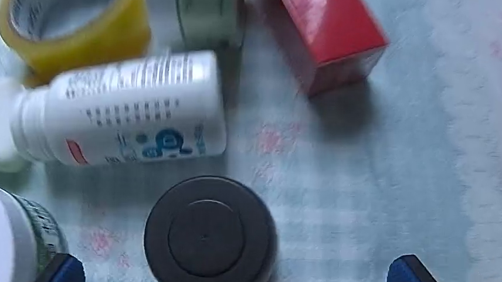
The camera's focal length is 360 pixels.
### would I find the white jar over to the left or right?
left

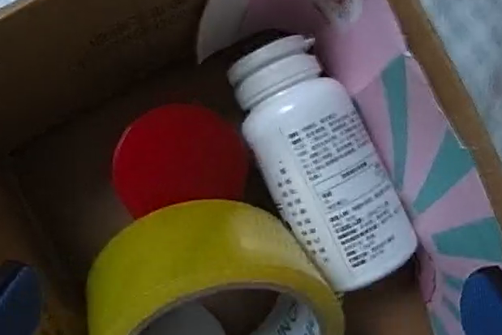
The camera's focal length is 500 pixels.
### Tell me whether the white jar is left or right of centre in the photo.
right

